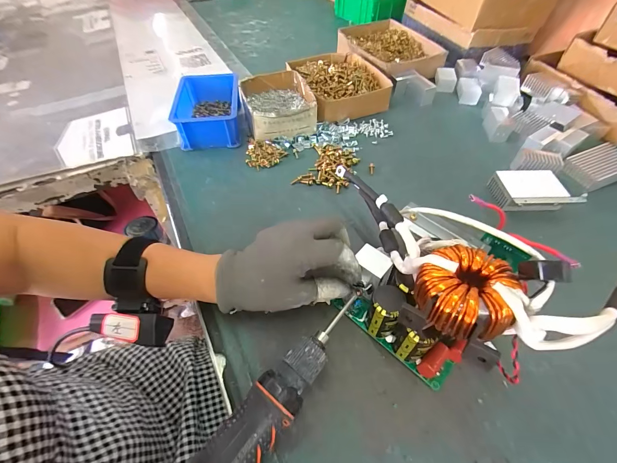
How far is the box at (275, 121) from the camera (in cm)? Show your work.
Endpoints: (243, 105), (317, 105)
Actual span ~ 12.3 cm
Apparent span = 317 - 243 = 74 px
Focal length ~ 300 px
Distance from the camera = focal length * actual span / apparent span = 300 * 12.3 / 74 = 49.9 cm
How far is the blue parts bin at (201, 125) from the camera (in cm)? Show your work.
Endpoints: (203, 74), (203, 149)
Actual span ~ 12.3 cm
Apparent span = 149 - 74 = 75 px
Distance from the camera = focal length * actual span / apparent span = 300 * 12.3 / 75 = 49.2 cm
